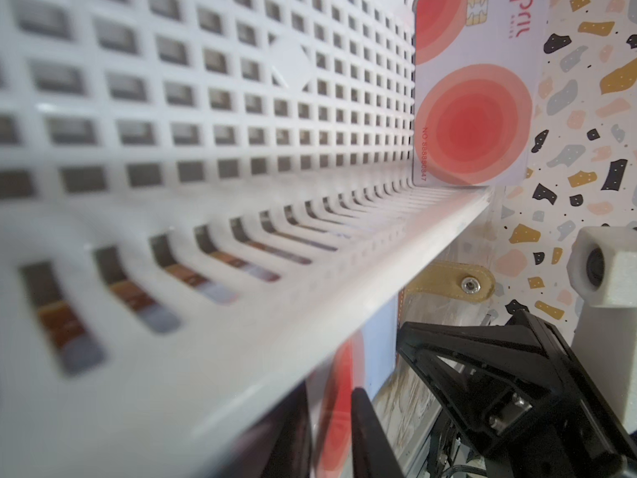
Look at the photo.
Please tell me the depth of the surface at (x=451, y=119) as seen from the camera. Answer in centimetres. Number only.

14.6

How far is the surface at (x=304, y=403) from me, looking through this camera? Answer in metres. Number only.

0.086

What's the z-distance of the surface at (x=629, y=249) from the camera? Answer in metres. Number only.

0.111

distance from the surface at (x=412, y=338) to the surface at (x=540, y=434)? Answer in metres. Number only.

0.079

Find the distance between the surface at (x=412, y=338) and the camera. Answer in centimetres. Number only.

16.6

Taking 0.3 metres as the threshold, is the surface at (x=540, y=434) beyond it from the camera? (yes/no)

No.

